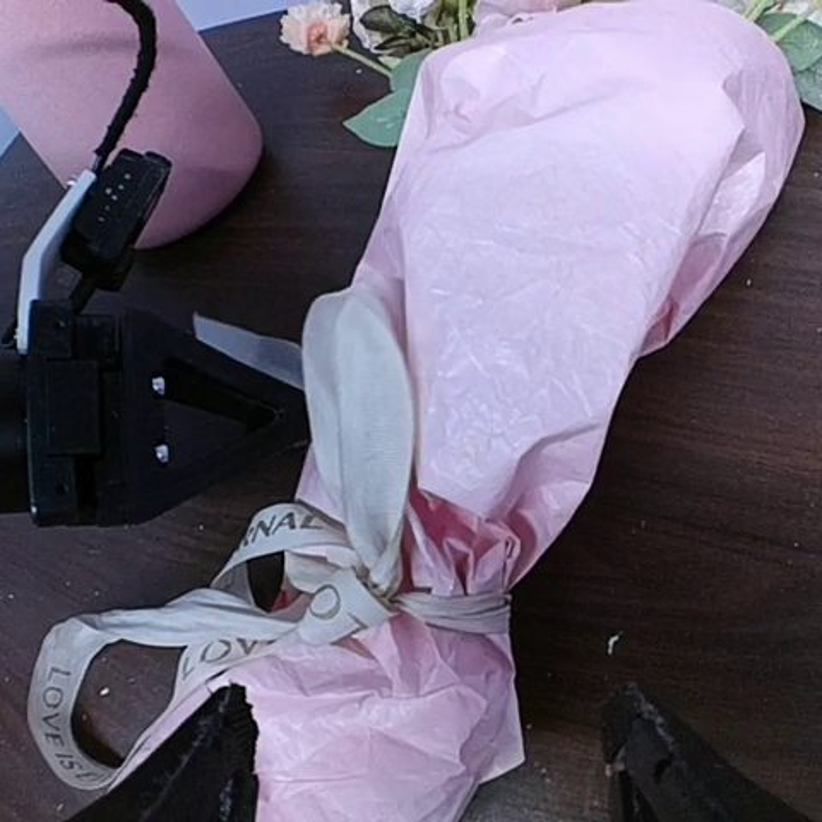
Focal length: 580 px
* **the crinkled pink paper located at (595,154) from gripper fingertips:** 137 mm
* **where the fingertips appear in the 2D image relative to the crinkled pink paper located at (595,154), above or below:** below
